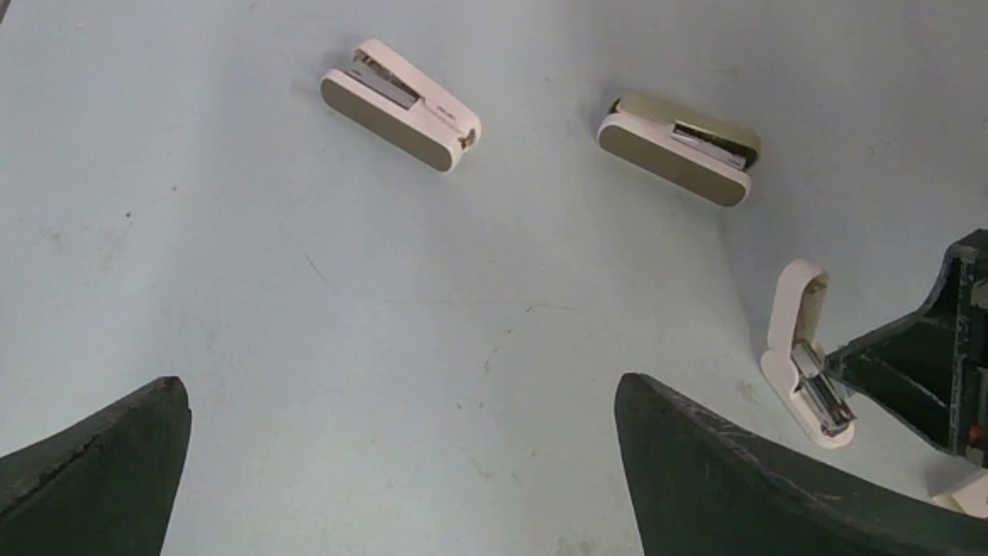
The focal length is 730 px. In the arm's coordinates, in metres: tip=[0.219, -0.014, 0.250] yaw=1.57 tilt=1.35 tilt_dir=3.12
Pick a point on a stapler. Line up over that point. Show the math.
Stapler: at (380, 92)
Spot straight below the gripper: (363, 554)
Gap right in the picture ≈ 0.003 m
Gap up in the picture ≈ 0.282 m
Picture right, in the arm's axes = (cos(yaw), sin(yaw)) = (cos(1.57), sin(1.57)) = (0.001, 1.000)
Picture up, in the arm's axes = (-sin(yaw), cos(yaw)) = (-1.000, 0.001)
Move = gap right × picture right + gap up × picture up = 0.003 × (0.001, 1.000) + 0.282 × (-1.000, 0.001) = (-0.282, 0.003) m
New position = tip + move = (0.219, -0.014) + (-0.282, 0.003) = (-0.063, -0.011) m
Length of the move = √((-0.282)² + 0.003²) = 0.282 m
Lined up before the move (within 0.02 m)? 0.282 ≥ 0.02, so no
